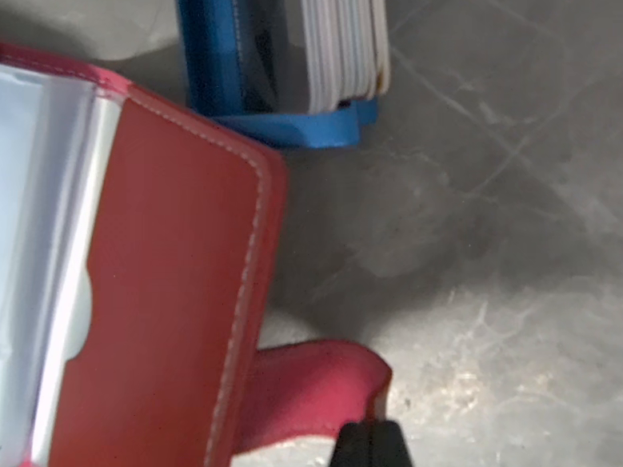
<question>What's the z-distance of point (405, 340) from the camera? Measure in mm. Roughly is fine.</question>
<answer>~145 mm</answer>
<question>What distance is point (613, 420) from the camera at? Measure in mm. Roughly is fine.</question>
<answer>~142 mm</answer>
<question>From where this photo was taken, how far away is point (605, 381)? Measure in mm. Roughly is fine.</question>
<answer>~140 mm</answer>
